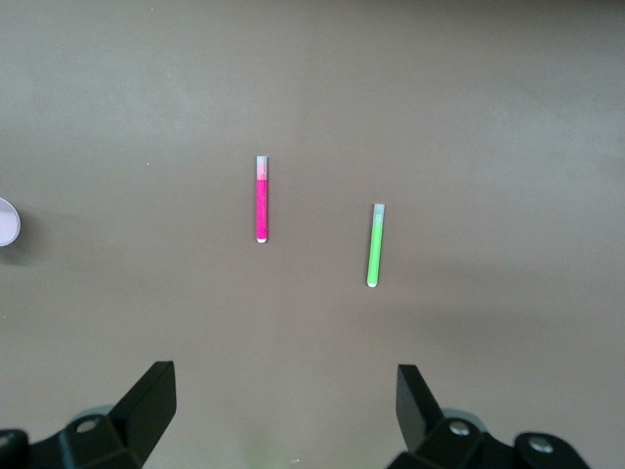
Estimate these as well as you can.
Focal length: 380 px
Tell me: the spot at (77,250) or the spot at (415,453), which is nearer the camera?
spot at (415,453)
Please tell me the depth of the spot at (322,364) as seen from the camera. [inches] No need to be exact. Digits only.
25
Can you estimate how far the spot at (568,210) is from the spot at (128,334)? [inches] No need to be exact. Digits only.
29
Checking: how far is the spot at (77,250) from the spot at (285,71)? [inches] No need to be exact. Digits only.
17
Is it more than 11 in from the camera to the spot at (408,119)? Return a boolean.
True
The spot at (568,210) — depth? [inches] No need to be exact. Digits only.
23
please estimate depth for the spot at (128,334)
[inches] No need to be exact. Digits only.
25
